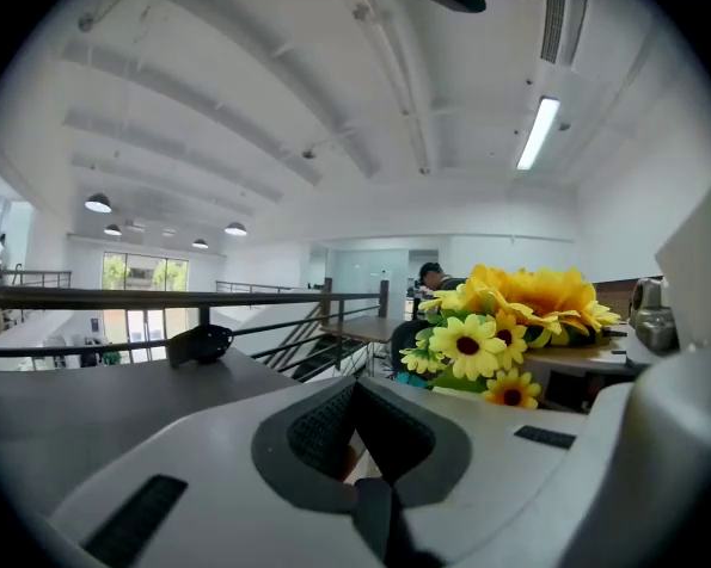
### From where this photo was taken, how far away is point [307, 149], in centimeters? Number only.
287.6

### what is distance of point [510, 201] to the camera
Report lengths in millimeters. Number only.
2391

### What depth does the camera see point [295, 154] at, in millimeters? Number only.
2966

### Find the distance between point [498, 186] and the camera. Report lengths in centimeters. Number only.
250.3

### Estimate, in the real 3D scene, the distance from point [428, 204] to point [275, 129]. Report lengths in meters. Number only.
2.981

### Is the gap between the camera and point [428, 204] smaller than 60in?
Nope

